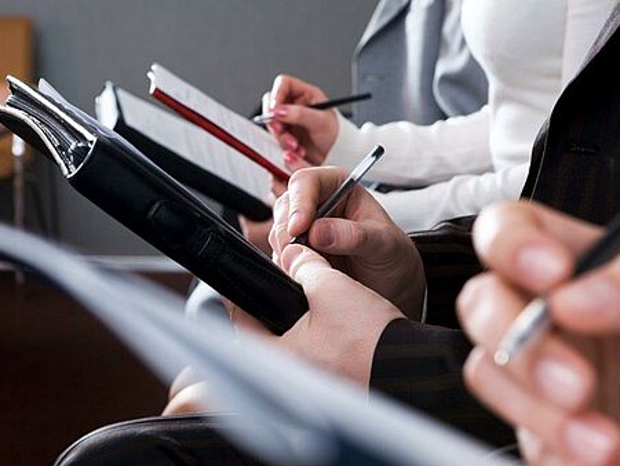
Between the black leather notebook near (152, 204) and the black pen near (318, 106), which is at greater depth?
the black pen

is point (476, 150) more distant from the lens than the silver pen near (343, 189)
yes

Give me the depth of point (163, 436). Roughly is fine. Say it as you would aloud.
one hundred thirty-one centimetres

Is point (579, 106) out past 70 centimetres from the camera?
yes

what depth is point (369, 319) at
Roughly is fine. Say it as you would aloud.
one hundred twenty-three centimetres

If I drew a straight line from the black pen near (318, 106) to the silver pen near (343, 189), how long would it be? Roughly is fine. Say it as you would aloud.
fifty-eight centimetres

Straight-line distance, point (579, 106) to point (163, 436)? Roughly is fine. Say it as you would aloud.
thirty-five centimetres

